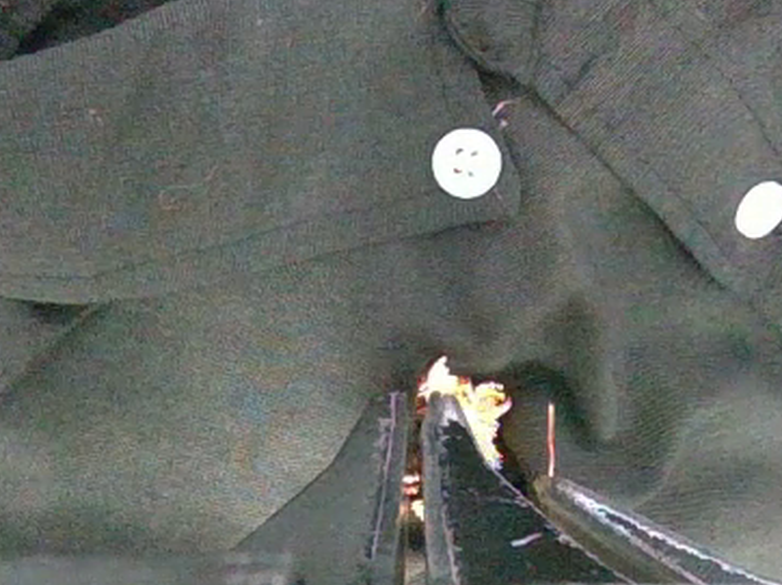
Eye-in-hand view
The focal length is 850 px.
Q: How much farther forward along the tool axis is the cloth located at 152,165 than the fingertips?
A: approx. 1.0 cm
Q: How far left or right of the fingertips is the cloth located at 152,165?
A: left 3.7 cm
